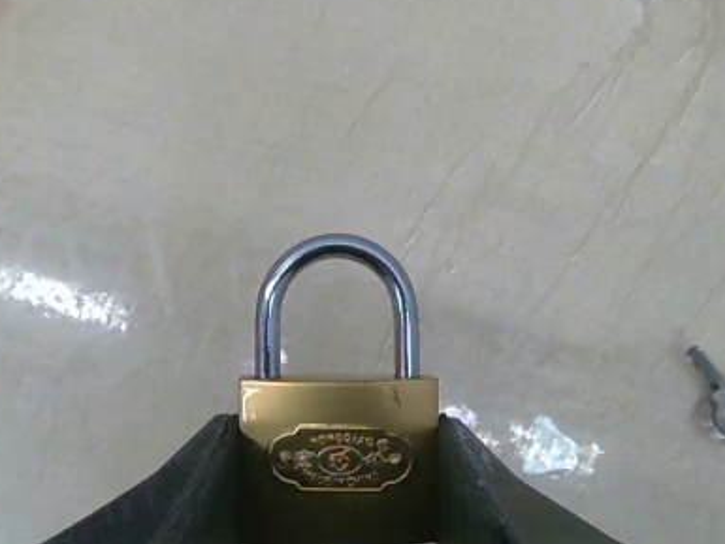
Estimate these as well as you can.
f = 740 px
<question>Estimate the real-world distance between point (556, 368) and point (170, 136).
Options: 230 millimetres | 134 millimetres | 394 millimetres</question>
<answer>134 millimetres</answer>
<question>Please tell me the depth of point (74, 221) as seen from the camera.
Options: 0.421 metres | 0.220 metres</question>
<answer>0.220 metres</answer>
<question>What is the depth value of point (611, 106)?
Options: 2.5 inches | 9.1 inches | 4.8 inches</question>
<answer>9.1 inches</answer>
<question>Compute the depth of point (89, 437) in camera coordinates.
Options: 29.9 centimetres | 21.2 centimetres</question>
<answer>21.2 centimetres</answer>
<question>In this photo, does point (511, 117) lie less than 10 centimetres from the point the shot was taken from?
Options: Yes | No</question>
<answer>No</answer>
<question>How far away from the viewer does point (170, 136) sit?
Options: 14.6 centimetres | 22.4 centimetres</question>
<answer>22.4 centimetres</answer>
